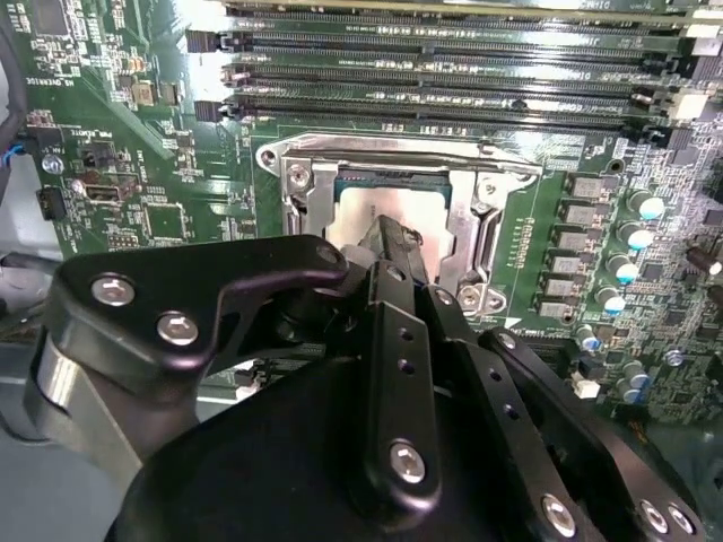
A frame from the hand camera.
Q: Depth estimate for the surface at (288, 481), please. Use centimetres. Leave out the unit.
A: 6.1
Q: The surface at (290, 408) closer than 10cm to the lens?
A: yes
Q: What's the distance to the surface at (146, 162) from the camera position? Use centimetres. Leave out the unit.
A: 17.4
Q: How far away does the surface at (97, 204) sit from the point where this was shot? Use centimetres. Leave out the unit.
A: 18.5
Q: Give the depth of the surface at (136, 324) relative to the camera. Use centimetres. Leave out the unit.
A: 6.7
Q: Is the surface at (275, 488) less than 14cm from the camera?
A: yes
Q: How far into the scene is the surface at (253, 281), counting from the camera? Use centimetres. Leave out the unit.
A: 9.0
